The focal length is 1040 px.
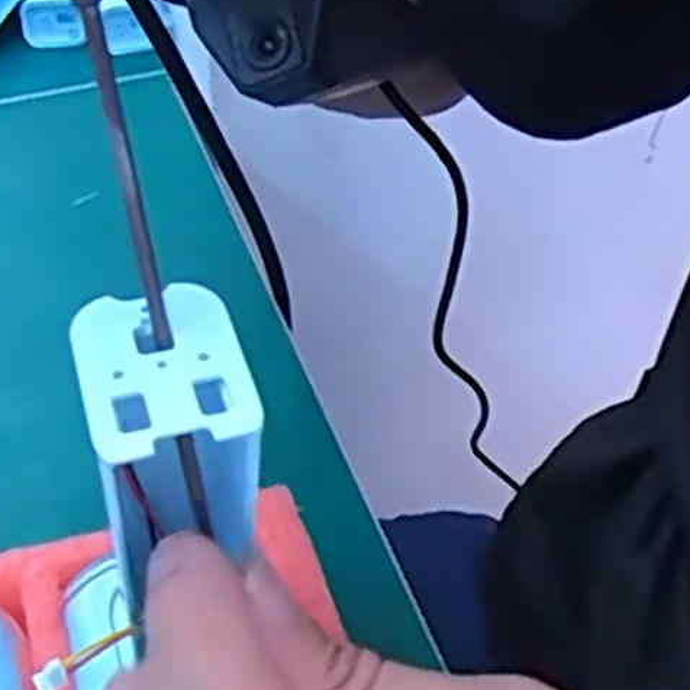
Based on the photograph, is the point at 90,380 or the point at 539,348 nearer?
the point at 90,380

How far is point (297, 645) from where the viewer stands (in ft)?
0.54

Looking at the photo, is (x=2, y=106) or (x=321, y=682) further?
(x=2, y=106)

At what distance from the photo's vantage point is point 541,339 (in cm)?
81.6

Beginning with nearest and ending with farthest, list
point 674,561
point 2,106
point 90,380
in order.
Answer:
point 90,380, point 674,561, point 2,106

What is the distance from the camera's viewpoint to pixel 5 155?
0.50 meters

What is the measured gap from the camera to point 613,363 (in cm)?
82.4

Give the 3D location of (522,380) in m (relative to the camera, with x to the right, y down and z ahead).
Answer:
(0.131, 0.025, 0.819)

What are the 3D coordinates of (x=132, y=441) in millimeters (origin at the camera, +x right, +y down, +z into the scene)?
(-31, 14, 152)

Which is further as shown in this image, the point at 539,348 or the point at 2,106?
the point at 539,348

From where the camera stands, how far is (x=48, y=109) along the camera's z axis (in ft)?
1.74

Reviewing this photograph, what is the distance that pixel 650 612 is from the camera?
36.2 cm

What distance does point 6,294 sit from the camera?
0.42 m

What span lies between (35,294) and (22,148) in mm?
123

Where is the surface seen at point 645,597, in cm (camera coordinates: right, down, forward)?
(9.7, 8.2, 36.7)

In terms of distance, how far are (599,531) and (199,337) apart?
0.914 feet

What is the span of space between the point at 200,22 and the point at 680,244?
663mm

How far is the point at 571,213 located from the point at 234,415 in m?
0.67

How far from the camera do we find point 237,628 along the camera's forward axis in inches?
5.97

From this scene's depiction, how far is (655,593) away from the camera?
1.197ft

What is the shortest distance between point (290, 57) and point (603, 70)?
0.15 m

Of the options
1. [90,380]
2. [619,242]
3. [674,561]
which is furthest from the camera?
[619,242]

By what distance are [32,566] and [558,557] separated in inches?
8.39
